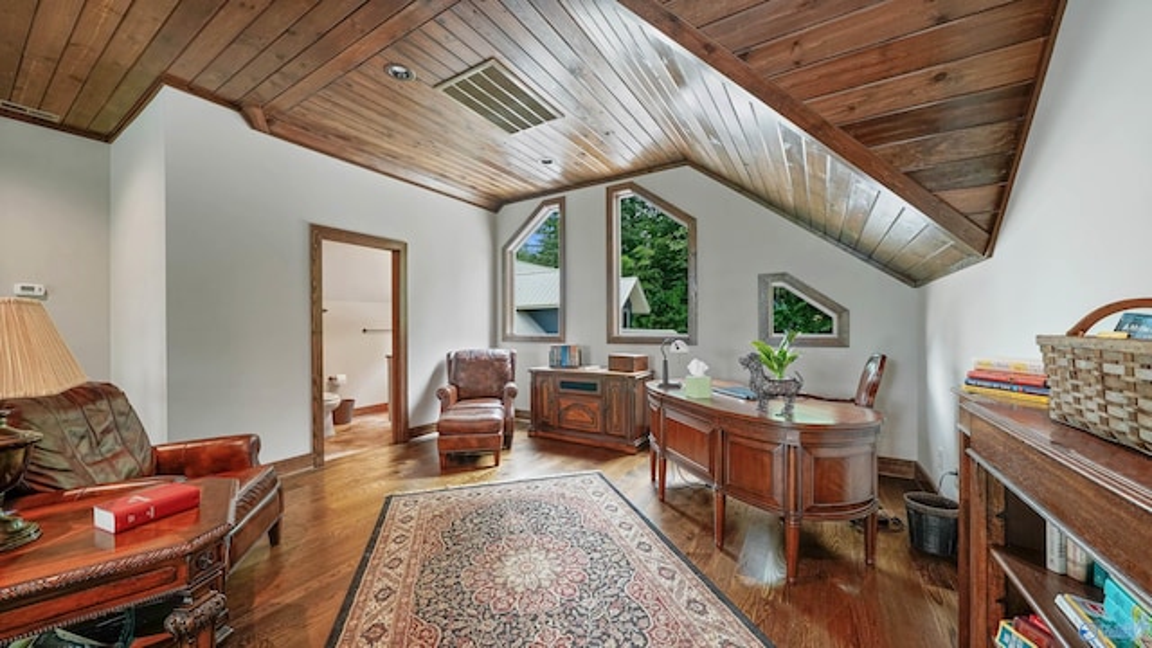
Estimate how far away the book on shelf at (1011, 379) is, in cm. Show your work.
Endpoints: (967, 372), (1046, 381)
True size: about 23.4 cm
Size in the image = sqrt((1046 - 967)^2 + (381 - 372)^2) = 80 px
Focal length: about 420 px
Distance from the camera = focal length * true size / size in the image = 420 * 23.4 / 80 = 122.8 cm
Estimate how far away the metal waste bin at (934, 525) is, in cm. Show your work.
Endpoints: (931, 492), (932, 556)
True size: about 33.6 cm
Size in the image = sqrt((932 - 931)^2 + (556 - 492)^2) = 64 px
Distance from the camera = focal length * true size / size in the image = 420 * 33.6 / 64 = 220.5 cm
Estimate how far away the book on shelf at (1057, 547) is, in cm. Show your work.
Endpoints: (1055, 525), (1056, 573)
True size: about 11.9 cm
Size in the image = sqrt((1056 - 1055)^2 + (573 - 525)^2) = 48 px
Distance from the camera = focal length * true size / size in the image = 420 * 11.9 / 48 = 104.1 cm
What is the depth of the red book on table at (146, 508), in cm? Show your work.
Endpoints: (93, 523), (200, 488)
True size: about 32.7 cm
Size in the image = sqrt((200 - 93)^2 + (523 - 488)^2) = 113 px
Distance from the camera = focal length * true size / size in the image = 420 * 32.7 / 113 = 121.5 cm
